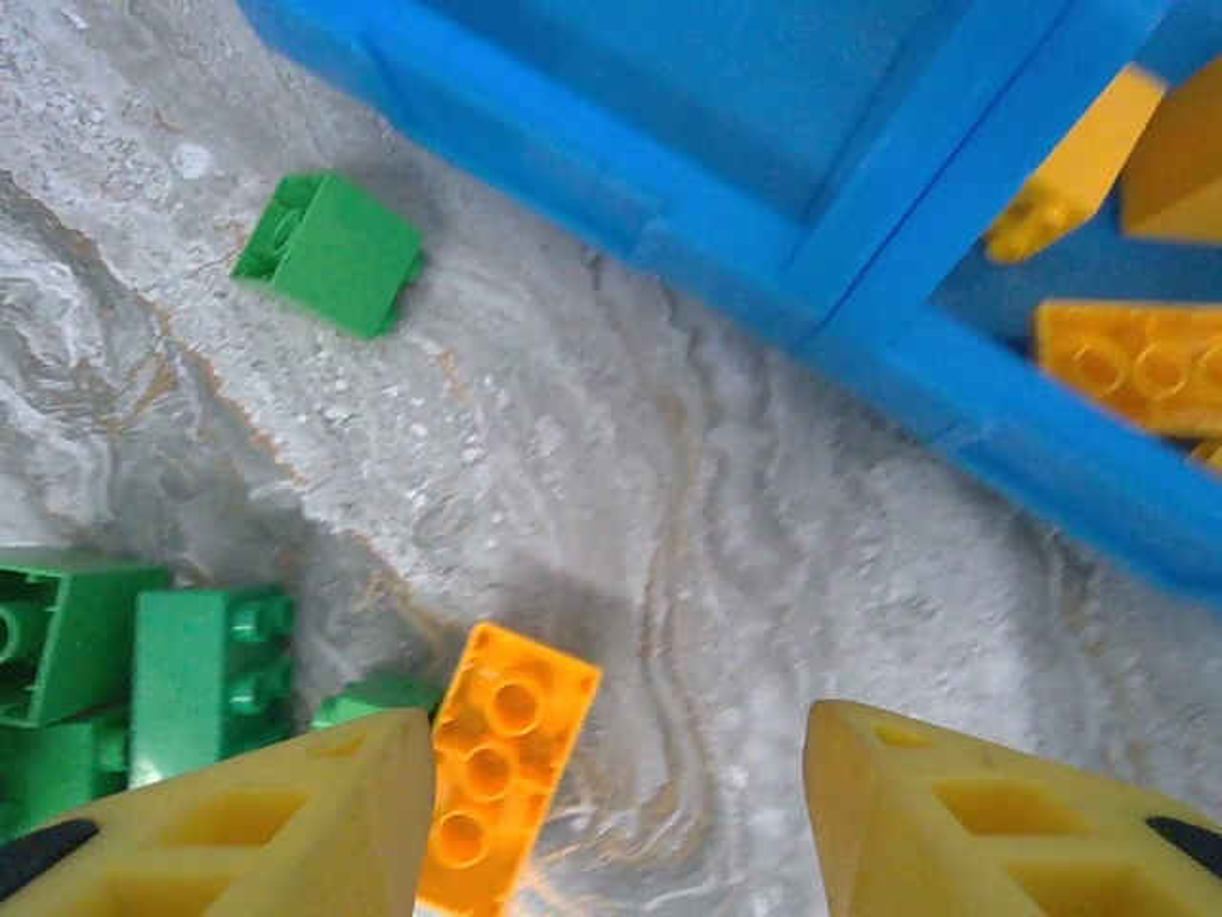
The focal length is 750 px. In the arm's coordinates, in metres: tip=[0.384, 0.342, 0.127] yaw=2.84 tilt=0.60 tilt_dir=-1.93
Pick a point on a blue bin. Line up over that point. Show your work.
Blue bin: at (804, 161)
Going straight down, the gripper lands at: (604, 654)
Error right in the picture ≈ 0.058 m
Error up in the picture ≈ 0.133 m
Picture right, in the arm's axes = (cos(yaw), sin(yaw)) = (cos(2.84), sin(2.84)) = (-0.955, 0.297)
Picture up, in the arm's axes = (-sin(yaw), cos(yaw)) = (-0.297, -0.955)
Move = error right × picture right + error up × picture up = 0.058 × (-0.955, 0.297) + 0.133 × (-0.297, -0.955) = (-0.095, -0.110) m
Target = tip + move = (0.384, 0.342) + (-0.095, -0.110) = (0.289, 0.232) m
Distance to move = √((-0.095)² + (-0.110)²) = 0.145 m
Lined up before moving (within 0.02 m)? 0.145 ≥ 0.02, so no
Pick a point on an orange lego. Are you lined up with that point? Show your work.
Orange lego: at (516, 705)
Going straight down, the gripper lands at: (604, 654)
Error right in the picture ≈ -0.021 m
Error up in the picture ≈ -0.010 m
Picture right, in the arm's axes = (cos(yaw), sin(yaw)) = (cos(2.84), sin(2.84)) = (-0.955, 0.297)
Picture up, in the arm's axes = (-sin(yaw), cos(yaw)) = (-0.297, -0.955)
Move = error right × picture right + error up × picture up = -0.021 × (-0.955, 0.297) + (-0.010) × (-0.297, -0.955) = (0.023, 0.003) m
Target = tip + move = (0.384, 0.342) + (0.023, 0.003) = (0.407, 0.345) m
Distance to move = √(0.023² + 0.003²) = 0.023 m
Lined up (within 0.02 m)? 0.023 ≥ 0.02, so no
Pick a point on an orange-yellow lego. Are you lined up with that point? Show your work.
Orange-yellow lego: at (1072, 182)
Going straight down, the gripper lands at: (604, 654)
Error right in the picture ≈ 0.113 m
Error up in the picture ≈ 0.112 m
Picture right, in the arm's axes = (cos(yaw), sin(yaw)) = (cos(2.84), sin(2.84)) = (-0.955, 0.297)
Picture up, in the arm's axes = (-sin(yaw), cos(yaw)) = (-0.297, -0.955)
Move = error right × picture right + error up × picture up = 0.113 × (-0.955, 0.297) + 0.112 × (-0.297, -0.955) = (-0.141, -0.073) m
Target = tip + move = (0.384, 0.342) + (-0.141, -0.073) = (0.243, 0.269) m
Distance to move = √((-0.141)² + (-0.073)²) = 0.159 m
Lined up (within 0.02 m)? 0.159 ≥ 0.02, so no
